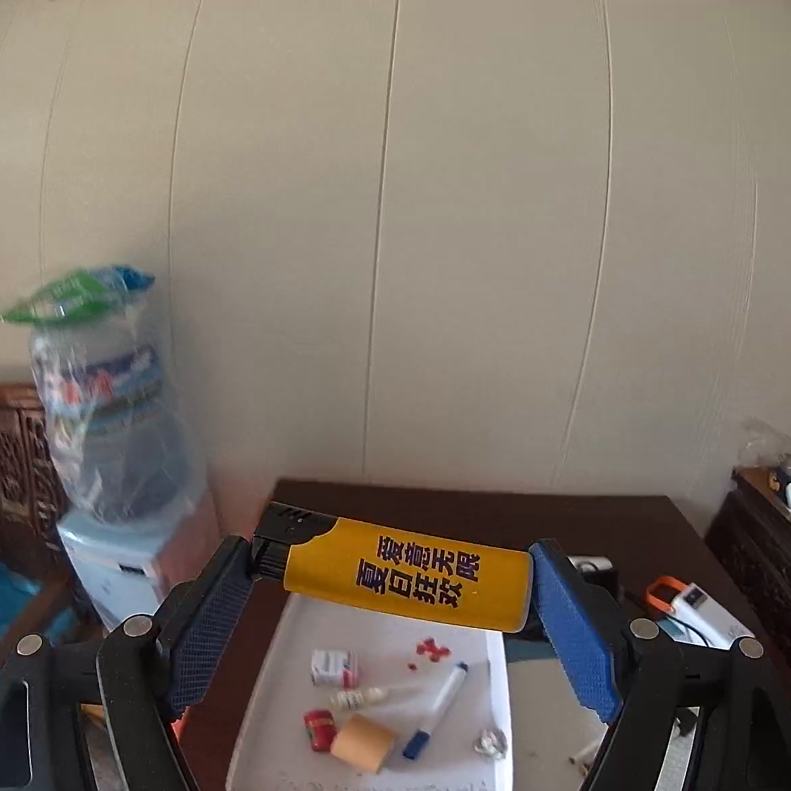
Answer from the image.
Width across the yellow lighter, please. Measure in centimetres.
Around 2.2 centimetres, I'd say.
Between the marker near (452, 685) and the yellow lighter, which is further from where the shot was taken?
The marker is the farther one.
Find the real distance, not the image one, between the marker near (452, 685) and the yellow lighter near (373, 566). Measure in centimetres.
Looks like 37.9 centimetres.
